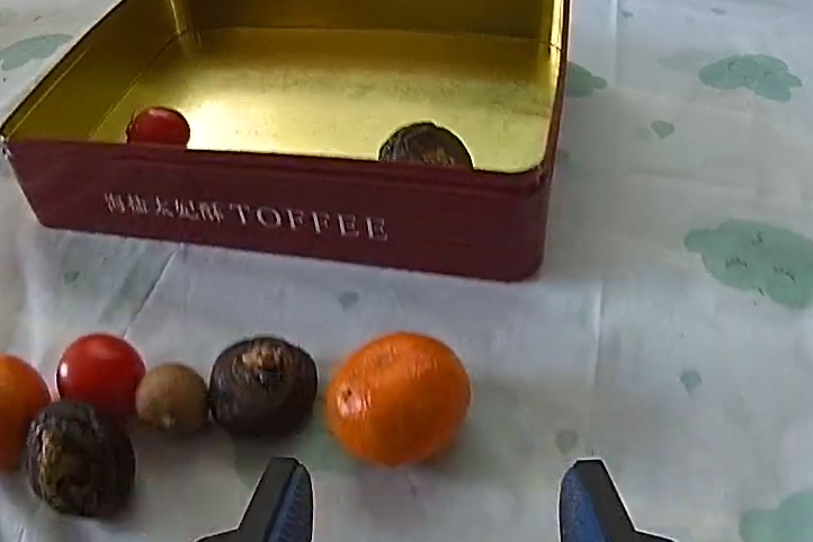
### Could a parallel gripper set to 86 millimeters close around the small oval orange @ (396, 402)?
yes

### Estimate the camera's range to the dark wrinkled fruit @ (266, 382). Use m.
I'd estimate 0.210 meters.

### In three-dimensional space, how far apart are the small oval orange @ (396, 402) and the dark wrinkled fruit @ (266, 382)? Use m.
They're about 0.046 meters apart.

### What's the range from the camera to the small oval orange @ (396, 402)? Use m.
Roughly 0.190 meters from the viewpoint.

